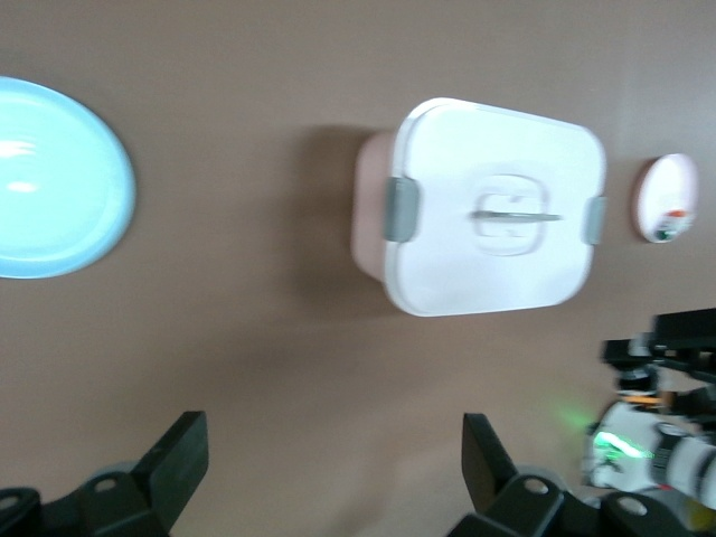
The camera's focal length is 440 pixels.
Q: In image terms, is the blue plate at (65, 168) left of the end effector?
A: Yes.
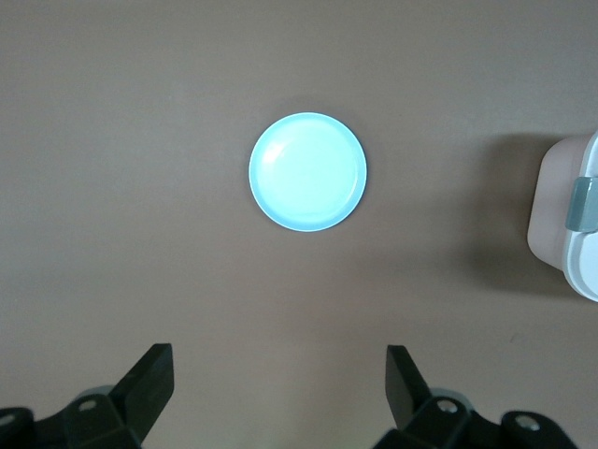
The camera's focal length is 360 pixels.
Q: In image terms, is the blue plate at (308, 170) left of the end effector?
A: No.
